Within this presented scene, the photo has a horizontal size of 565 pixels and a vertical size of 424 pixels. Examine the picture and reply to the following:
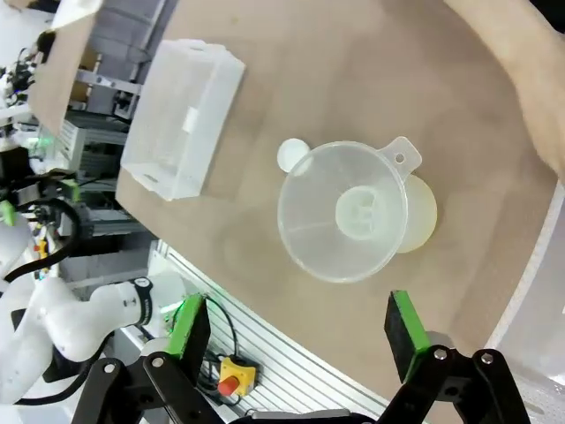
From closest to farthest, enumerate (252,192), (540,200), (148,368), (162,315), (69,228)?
(148,368) < (540,200) < (252,192) < (162,315) < (69,228)

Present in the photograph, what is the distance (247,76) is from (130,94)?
1942 mm

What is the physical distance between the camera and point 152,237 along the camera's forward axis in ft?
6.76

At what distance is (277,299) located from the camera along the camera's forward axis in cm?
51.3

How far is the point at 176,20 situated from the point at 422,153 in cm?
66.1

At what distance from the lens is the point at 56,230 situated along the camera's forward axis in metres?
1.45

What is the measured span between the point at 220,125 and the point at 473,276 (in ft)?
1.58

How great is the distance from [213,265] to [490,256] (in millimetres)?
464

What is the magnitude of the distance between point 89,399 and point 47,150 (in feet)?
6.92

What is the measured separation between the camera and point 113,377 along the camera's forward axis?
82mm

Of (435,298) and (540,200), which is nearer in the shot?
(540,200)

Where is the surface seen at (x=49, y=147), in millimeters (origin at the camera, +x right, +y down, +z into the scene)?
(-1416, -413, 1551)

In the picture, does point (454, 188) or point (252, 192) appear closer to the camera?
point (454, 188)

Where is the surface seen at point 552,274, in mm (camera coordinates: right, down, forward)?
(337, 73, 295)

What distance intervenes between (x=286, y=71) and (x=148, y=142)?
35.6 cm

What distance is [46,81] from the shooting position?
1365mm

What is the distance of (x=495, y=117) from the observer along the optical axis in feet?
1.10

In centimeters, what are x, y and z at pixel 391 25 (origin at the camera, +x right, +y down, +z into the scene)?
(16.2, -28.5, 40.2)

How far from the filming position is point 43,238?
144.9cm

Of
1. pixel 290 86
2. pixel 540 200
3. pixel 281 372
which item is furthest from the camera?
pixel 281 372

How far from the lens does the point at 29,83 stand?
3.908ft

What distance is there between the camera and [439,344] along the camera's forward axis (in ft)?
0.31

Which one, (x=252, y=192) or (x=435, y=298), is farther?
(x=252, y=192)
